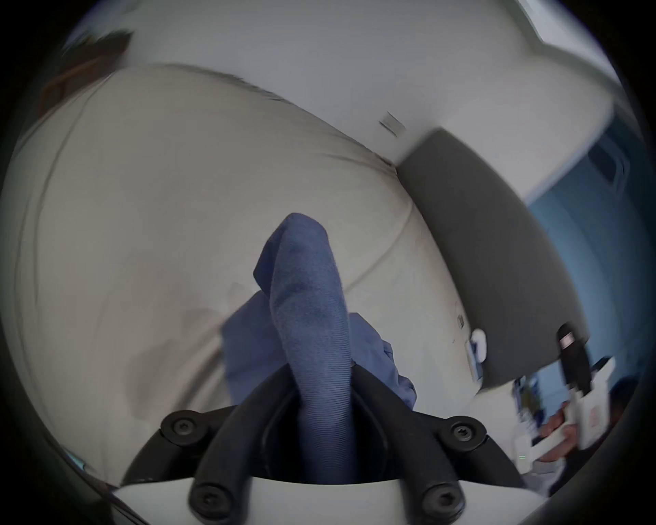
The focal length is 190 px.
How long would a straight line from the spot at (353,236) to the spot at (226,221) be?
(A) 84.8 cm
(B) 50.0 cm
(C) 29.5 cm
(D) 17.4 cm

(C) 29.5 cm

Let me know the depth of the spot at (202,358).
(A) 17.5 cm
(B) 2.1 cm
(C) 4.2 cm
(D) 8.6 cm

(A) 17.5 cm

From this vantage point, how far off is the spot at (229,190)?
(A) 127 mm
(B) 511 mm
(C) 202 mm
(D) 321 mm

(D) 321 mm

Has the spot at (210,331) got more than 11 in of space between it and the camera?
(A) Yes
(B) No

(B) No

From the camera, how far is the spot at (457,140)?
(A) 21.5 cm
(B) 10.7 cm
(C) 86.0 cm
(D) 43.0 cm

(C) 86.0 cm

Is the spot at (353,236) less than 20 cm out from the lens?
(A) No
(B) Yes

(A) No

